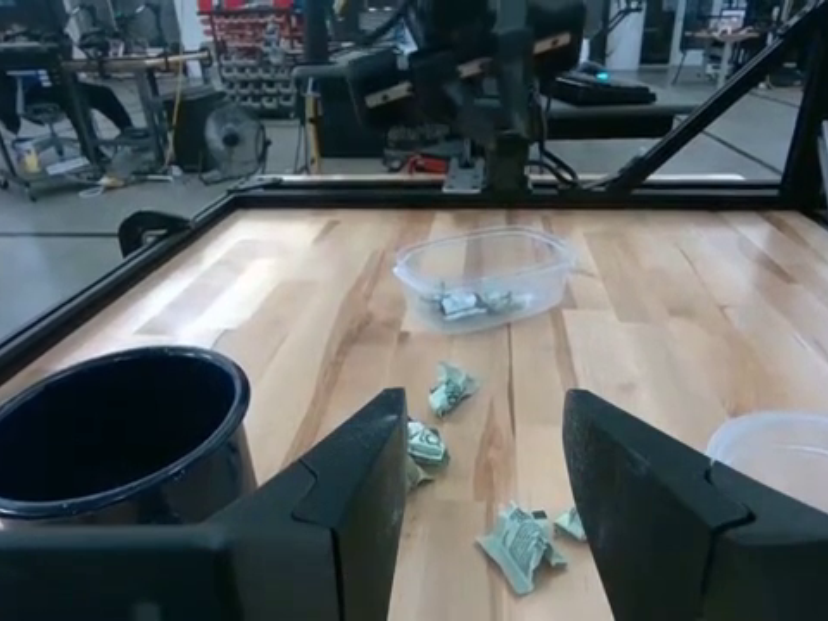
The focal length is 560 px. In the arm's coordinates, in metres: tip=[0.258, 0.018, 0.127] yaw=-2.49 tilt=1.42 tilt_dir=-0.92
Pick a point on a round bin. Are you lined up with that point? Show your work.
Round bin: at (111, 447)
Going straight down, the gripper lands: below the picture
Gap right in the picture ≈ -0.170 m
Gap up in the picture ≈ 0.120 m
Picture right, in the arm's axes = (cos(yaw), sin(yaw)) = (cos(-2.49), sin(-2.49)) = (-0.795, -0.606)
Picture up, in the arm's axes = (-sin(yaw), cos(yaw)) = (0.606, -0.795)
Move = gap right × picture right + gap up × picture up = -0.170 × (-0.795, -0.606) + 0.120 × (0.606, -0.795) = (0.208, 0.008) m
Goal = tip + move = (0.258, 0.018) + (0.208, 0.008) = (0.466, 0.026) m
Distance to move = √(0.208² + 0.008²) = 0.208 m
Lined up (within 0.02 m)? 0.208 ≥ 0.02, so no
